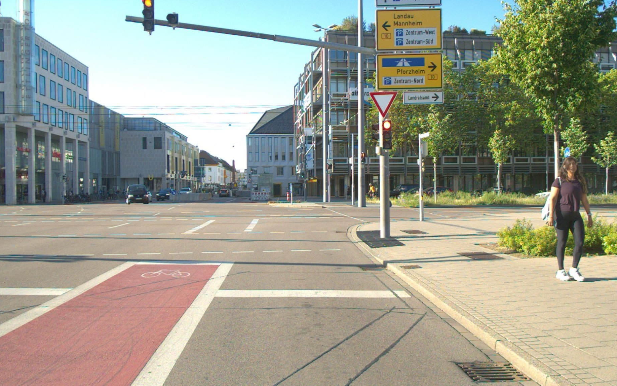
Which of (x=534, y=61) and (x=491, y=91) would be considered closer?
(x=534, y=61)

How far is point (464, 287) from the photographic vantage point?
772cm

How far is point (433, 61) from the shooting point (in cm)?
1557

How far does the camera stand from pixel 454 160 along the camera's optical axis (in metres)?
73.3

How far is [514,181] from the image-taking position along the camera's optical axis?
77570 mm

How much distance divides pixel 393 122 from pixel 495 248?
171 feet

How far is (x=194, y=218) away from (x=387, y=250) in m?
14.6

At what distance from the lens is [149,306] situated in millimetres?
6843

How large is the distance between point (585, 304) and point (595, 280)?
1.69 metres

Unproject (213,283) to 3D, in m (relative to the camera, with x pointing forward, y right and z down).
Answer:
(8.45, -1.48, 1.34)

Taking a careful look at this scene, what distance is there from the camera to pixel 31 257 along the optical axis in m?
11.2

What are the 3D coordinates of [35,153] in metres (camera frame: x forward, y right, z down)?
(70.23, -35.27, -4.80)

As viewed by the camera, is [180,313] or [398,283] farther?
[398,283]

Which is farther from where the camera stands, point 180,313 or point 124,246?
point 124,246

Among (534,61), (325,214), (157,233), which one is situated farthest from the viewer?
(325,214)

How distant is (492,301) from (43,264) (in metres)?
8.04

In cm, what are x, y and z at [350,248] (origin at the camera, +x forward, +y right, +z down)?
(1337, 102, 129)

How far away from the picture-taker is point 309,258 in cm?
1131

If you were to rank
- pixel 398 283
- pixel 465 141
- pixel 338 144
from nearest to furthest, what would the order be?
pixel 398 283, pixel 465 141, pixel 338 144

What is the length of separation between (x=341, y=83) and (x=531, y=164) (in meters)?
27.8

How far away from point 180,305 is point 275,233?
34.9 feet

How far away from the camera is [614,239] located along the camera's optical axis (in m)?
10.6

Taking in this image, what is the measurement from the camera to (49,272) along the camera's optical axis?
30.6ft
